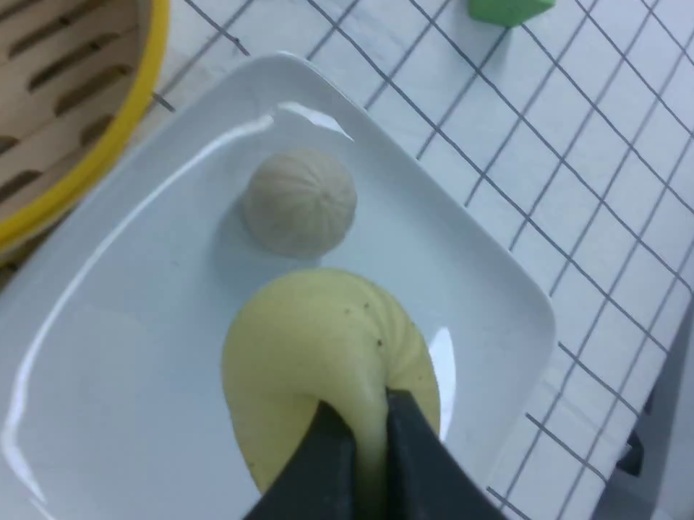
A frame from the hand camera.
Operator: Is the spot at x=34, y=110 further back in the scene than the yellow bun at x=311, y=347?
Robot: yes
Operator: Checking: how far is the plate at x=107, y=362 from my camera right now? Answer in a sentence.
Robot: Its depth is about 26.0 centimetres.
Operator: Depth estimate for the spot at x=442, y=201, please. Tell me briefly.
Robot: Close to 34.3 centimetres.
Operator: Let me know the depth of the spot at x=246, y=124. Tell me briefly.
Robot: Roughly 29.8 centimetres.
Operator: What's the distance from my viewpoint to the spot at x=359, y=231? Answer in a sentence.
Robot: It's about 32.4 centimetres away.
